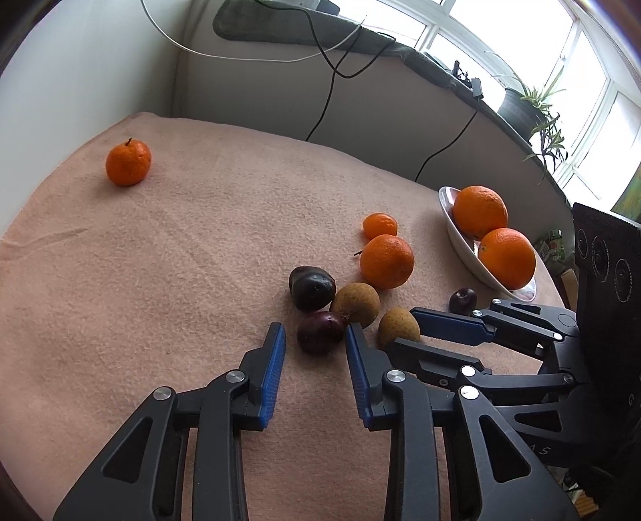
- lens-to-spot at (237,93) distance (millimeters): 326
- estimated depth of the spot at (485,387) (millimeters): 75
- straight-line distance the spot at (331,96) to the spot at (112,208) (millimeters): 364
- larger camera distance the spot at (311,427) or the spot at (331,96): spot at (331,96)
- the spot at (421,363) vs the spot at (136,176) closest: spot at (421,363)
